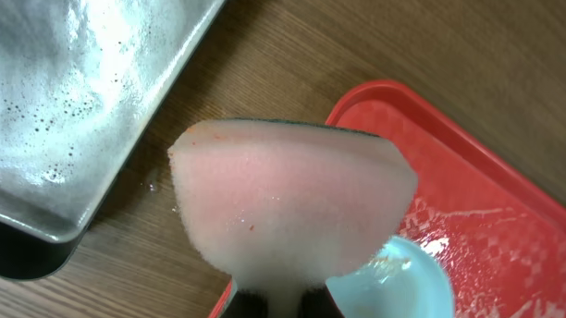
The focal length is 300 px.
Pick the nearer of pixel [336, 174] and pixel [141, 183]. Pixel [336, 174].
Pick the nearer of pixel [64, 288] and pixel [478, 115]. Pixel [64, 288].
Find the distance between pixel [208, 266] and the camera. 24.1 centimetres.
